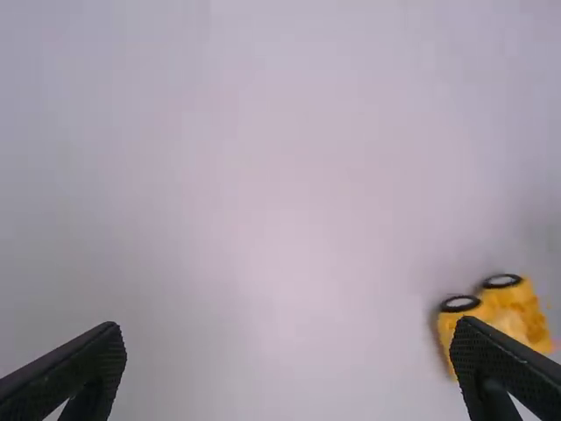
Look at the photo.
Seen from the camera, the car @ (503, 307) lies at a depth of 25 cm.
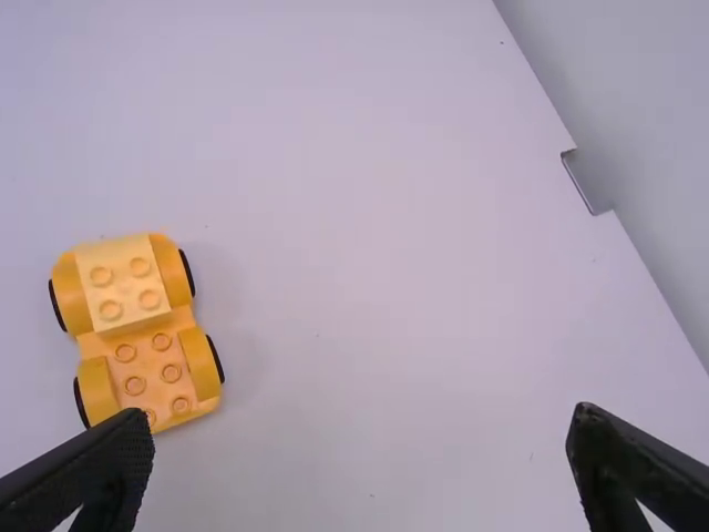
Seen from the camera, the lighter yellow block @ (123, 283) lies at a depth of 19 cm.
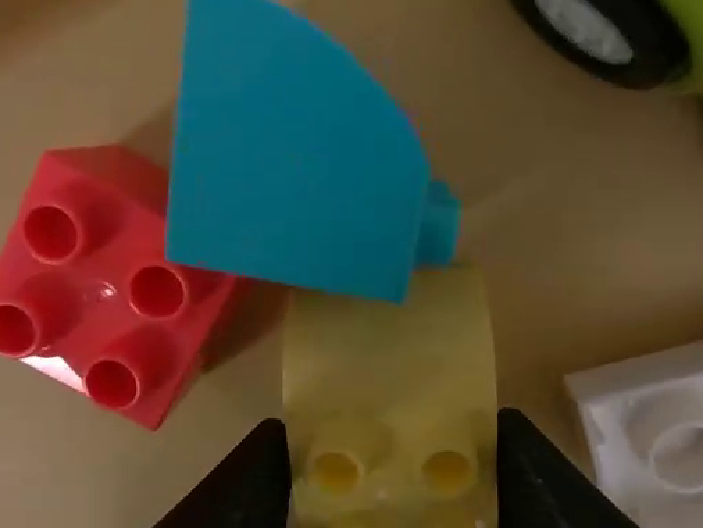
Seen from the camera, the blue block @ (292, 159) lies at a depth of 6 cm.
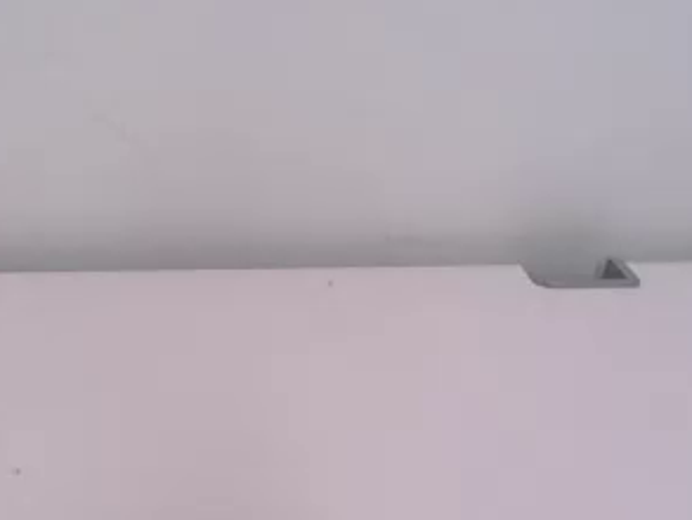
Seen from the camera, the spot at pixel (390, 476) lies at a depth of 40 cm.
